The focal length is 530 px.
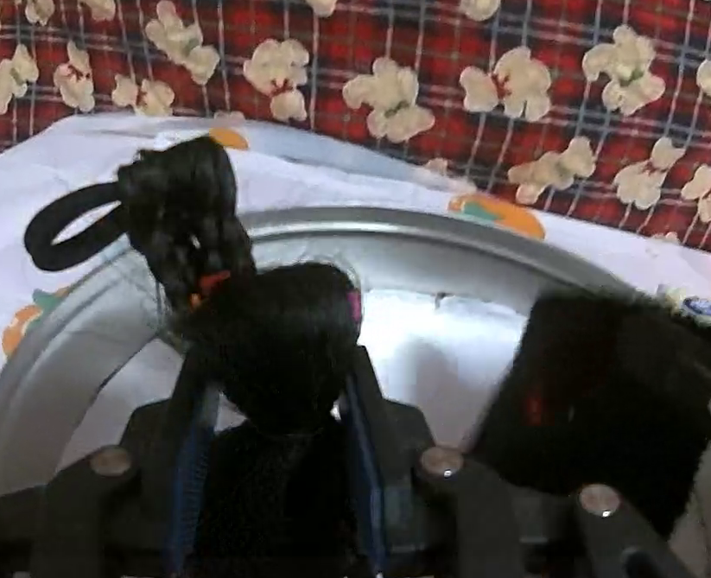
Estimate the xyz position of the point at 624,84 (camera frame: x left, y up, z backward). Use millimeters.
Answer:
(-229, 159, -374)

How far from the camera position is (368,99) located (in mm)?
423

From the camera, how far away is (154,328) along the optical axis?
224 mm

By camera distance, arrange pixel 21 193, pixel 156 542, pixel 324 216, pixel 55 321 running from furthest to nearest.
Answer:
pixel 21 193, pixel 324 216, pixel 55 321, pixel 156 542

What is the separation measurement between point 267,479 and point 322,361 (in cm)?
2.9

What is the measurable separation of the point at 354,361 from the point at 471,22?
346 millimetres

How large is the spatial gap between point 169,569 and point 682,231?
0.54 meters

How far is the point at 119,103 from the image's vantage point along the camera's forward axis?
48.7 centimetres

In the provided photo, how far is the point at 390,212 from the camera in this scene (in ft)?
0.89

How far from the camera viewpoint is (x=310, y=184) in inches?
17.21

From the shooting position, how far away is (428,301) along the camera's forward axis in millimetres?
286

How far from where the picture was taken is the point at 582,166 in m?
0.43

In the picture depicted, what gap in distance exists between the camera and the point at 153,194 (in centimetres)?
10.5

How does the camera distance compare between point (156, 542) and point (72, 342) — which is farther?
point (72, 342)

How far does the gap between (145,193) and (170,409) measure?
0.150ft

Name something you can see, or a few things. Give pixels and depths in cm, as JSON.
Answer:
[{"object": "black hairpiece", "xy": [267, 416], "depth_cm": 10.7}, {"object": "round metal basin", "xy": [85, 330], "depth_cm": 18.1}]

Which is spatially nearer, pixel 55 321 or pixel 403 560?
pixel 403 560

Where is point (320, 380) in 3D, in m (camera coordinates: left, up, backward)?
(0.007, -0.019, -0.108)
